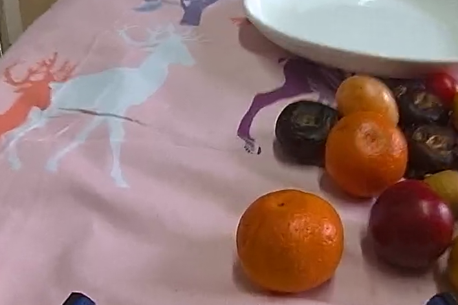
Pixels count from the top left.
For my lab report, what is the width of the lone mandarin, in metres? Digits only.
0.045
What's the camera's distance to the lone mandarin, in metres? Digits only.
0.156
